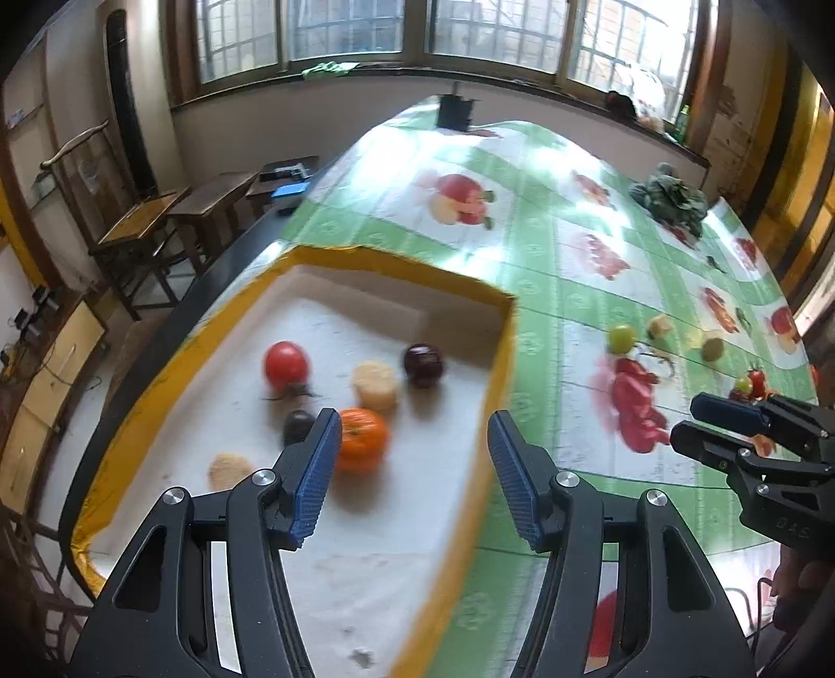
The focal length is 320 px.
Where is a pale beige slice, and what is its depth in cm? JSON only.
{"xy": [375, 385], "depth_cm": 18.7}
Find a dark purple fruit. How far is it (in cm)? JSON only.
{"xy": [421, 359], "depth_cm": 19.8}
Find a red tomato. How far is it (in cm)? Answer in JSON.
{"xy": [285, 361], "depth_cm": 18.2}
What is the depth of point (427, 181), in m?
0.341
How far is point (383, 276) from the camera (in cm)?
24.3
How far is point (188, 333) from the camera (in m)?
0.228
